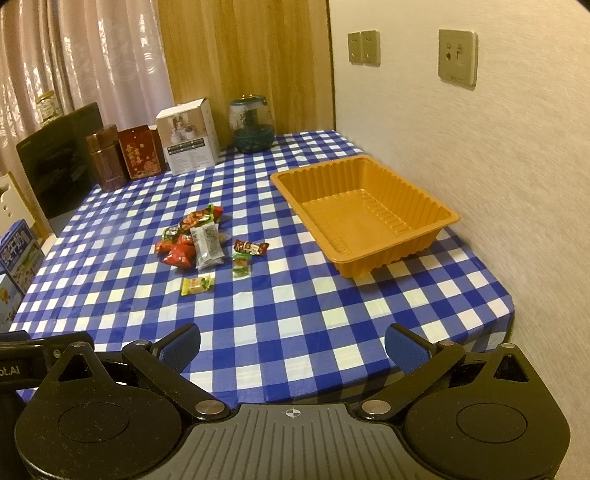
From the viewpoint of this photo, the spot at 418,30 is 37 centimetres away.
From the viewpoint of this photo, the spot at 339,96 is 82 centimetres away.
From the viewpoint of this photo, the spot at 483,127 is 32 centimetres away.
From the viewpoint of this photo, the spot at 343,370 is 27 centimetres away.
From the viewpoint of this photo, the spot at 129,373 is 7 centimetres away.
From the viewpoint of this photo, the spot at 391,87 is 52 centimetres away.
